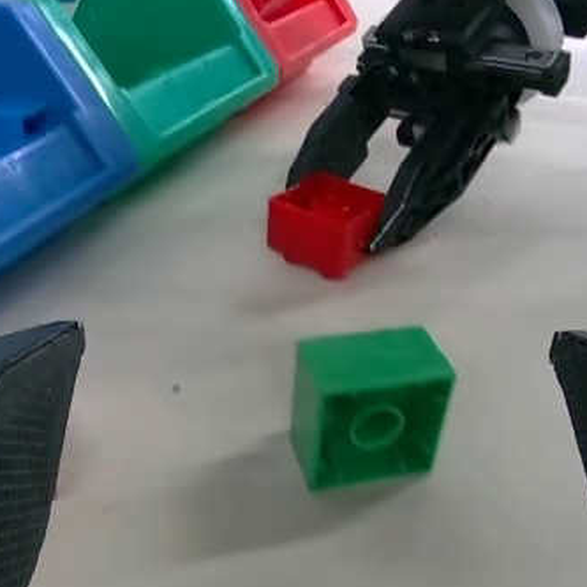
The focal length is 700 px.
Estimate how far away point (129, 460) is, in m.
0.171
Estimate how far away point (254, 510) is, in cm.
16.1
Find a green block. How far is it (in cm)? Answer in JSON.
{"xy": [371, 390], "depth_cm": 14.9}
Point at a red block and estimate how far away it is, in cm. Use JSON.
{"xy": [325, 219], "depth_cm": 23.6}
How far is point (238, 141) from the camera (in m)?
0.341
